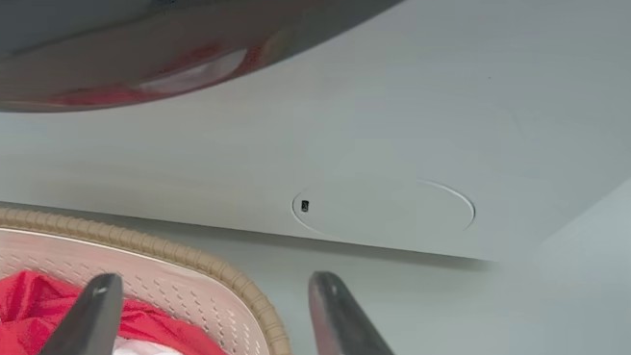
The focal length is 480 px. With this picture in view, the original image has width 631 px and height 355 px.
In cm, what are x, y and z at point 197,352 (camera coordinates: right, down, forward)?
(-7.1, 10.6, 27.0)

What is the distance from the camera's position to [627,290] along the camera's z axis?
375 millimetres

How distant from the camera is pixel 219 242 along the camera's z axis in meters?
0.384

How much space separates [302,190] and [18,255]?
7.00 inches

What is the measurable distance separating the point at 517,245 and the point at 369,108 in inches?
6.49

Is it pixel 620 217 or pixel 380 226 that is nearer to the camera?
pixel 380 226

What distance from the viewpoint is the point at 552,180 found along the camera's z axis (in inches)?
10.42

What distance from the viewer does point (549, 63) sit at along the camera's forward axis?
0.204 metres

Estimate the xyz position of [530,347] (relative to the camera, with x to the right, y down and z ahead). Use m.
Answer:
(0.153, 0.121, 0.347)

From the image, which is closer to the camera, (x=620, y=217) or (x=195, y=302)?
(x=195, y=302)

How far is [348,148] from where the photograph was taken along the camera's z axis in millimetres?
258

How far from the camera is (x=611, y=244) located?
39.6 cm

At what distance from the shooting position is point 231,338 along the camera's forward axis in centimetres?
26.2

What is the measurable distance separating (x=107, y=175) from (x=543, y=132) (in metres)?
0.243

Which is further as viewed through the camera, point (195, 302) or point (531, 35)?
point (195, 302)

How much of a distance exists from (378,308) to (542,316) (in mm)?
117

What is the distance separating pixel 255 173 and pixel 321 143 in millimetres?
50

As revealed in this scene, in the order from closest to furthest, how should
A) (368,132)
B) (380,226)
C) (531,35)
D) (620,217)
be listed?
(531,35) → (368,132) → (380,226) → (620,217)

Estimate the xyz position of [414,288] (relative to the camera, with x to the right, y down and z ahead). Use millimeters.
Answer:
(75, 84, 369)

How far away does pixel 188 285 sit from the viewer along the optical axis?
9.69 inches

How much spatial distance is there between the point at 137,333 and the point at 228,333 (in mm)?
63

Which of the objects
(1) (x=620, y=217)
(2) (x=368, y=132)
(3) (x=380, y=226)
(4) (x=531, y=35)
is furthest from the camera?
(1) (x=620, y=217)

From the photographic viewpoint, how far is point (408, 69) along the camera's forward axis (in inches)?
8.28
